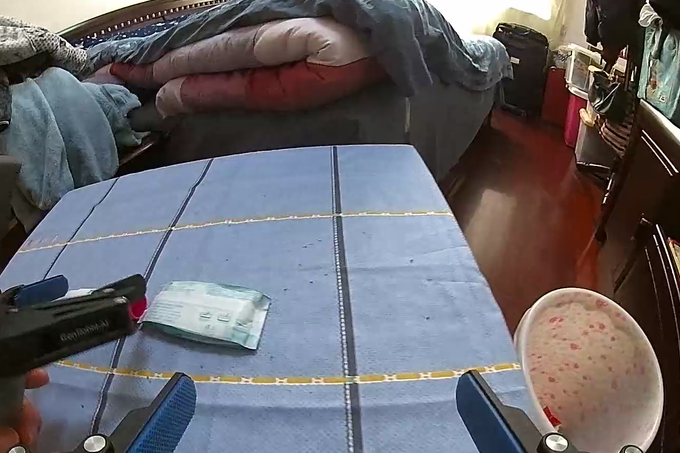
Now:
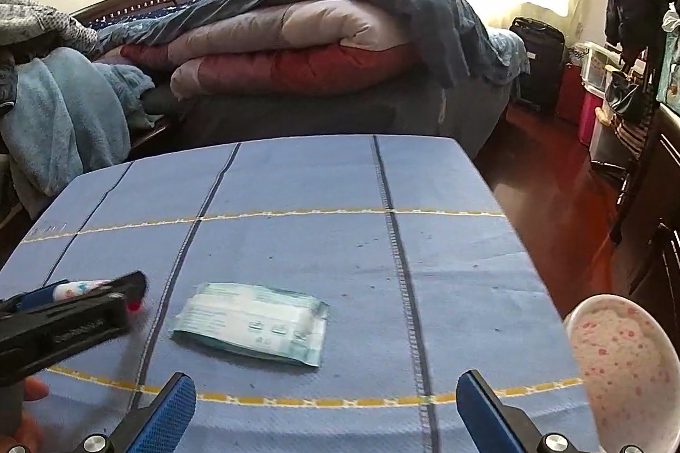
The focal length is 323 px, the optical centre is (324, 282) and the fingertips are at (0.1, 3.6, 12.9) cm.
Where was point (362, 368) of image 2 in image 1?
[295, 352]
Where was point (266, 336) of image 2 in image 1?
[213, 324]
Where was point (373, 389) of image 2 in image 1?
[303, 369]
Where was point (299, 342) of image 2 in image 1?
[241, 329]
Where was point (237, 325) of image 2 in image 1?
[191, 315]
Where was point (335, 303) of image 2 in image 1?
[278, 296]
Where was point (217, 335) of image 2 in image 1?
[174, 323]
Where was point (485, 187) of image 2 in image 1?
[436, 189]
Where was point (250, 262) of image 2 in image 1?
[211, 264]
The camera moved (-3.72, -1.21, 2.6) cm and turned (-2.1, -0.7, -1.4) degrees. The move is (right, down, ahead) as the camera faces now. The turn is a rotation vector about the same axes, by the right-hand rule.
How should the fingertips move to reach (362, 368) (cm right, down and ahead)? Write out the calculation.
In image 1: (295, 352)
Lens distortion: small
Corrected for the turn = (295, 352) rotated by (2.1, 0.7, 1.4) degrees = (298, 339)
Parallax in x = 298 − 362 = -64 px
Pixels from centre = 298 − 324 = -26 px
Depth = (focal length × move right − pixels from centre × move ahead) ÷ parallax = (323 × (-3.72) − (-26) × 2.6) ÷ (-64) = (-1201.56 − (-67.6)) ÷ (-64) = -1133.96 ÷ (-64) = 17.7 cm
Right of the camera ≈ 2.1 cm
Down from the camera ≈ 4.9 cm
Offset = (right, down, depth) − fingertips = (2.1, 4.9, 17.7) − (0.1, 3.6, 12.9) = (2.0, 1.3, 4.8) cm
Is that point where the fingertips would close? no
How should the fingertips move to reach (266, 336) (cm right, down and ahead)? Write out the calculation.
In image 1: (213, 324)
Lens distortion: too large to triangulate
Depth ≈ 17.3 cm
Right of the camera = (x − centre x) × depth ÷ focal length = (266 − 324) × 17.3 ÷ 323 = -3.1 cm
Down from the camera = (y − centre y) × depth ÷ focal length = (336 − 282) × 17.3 ÷ 323 = 2.9 cm
Offset = (right, down, depth) − fingertips = (-3.1, 2.9, 17.3) − (0.1, 3.6, 12.9) = (-3.2, -0.7, 4.4) cm
Is that point where the fingertips would close? no
